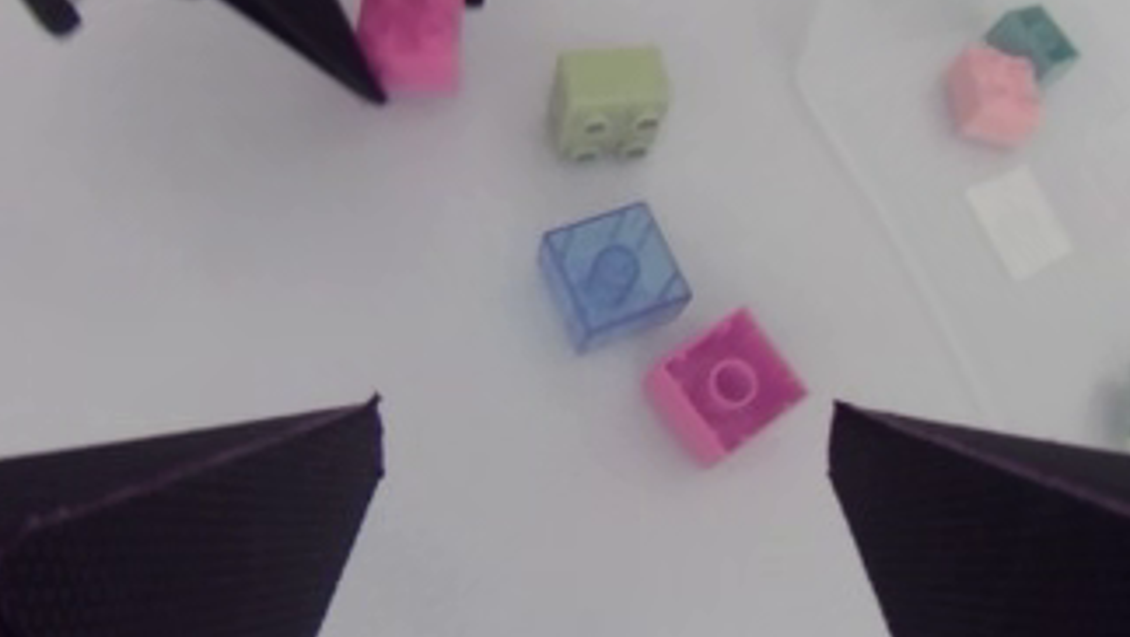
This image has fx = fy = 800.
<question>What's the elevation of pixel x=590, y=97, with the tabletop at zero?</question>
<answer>31 mm.</answer>
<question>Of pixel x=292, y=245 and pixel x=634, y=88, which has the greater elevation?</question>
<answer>Pixel x=634, y=88.</answer>
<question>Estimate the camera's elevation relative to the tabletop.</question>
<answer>215 mm.</answer>
